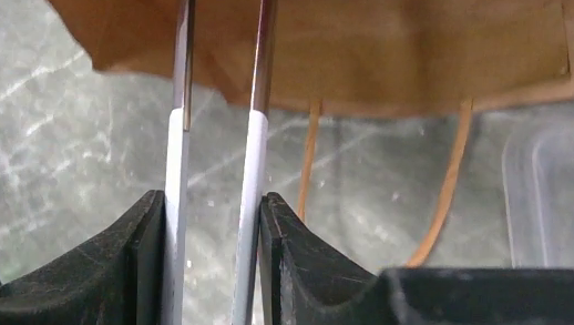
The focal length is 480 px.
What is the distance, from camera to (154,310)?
5.01 inches

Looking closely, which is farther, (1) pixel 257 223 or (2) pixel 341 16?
(2) pixel 341 16

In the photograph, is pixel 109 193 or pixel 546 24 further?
pixel 109 193

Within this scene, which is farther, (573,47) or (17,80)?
(17,80)

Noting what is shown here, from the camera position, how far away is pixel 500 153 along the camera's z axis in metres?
0.241

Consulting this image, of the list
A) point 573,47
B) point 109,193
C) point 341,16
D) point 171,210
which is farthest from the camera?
point 109,193

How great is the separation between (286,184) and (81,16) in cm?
13.7

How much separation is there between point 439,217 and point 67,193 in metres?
0.235

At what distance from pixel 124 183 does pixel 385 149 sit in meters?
0.164

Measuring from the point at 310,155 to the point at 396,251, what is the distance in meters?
0.066

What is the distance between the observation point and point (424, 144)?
25.2 cm

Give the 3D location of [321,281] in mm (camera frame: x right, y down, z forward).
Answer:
(5, 19, 80)

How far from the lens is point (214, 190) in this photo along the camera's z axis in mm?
282

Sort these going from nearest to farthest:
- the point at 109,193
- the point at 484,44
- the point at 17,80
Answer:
the point at 484,44
the point at 109,193
the point at 17,80

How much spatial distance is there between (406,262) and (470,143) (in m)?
0.066

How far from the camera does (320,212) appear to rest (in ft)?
0.854

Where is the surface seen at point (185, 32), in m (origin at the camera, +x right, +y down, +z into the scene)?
(-0.036, -0.045, 0.164)

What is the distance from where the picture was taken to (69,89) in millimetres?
336

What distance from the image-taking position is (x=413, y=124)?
0.840 ft

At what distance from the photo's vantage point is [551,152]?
234mm

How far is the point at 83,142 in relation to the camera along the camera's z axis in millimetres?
321

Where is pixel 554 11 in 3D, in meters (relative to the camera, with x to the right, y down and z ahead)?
(0.121, -0.069, 0.230)

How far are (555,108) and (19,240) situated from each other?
33.3 centimetres
